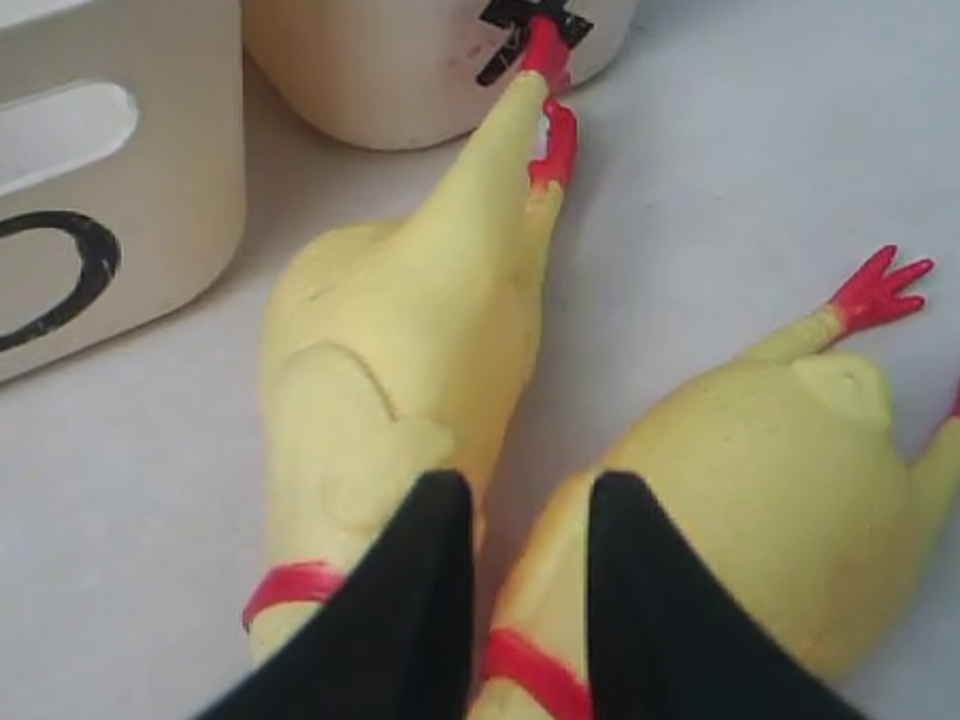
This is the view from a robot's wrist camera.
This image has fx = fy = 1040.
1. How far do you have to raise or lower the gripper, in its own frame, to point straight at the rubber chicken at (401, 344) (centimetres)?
3.6 centimetres down
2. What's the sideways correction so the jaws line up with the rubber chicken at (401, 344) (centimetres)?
3.2 centimetres left
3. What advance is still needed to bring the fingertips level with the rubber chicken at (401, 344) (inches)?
approximately 5.2 inches
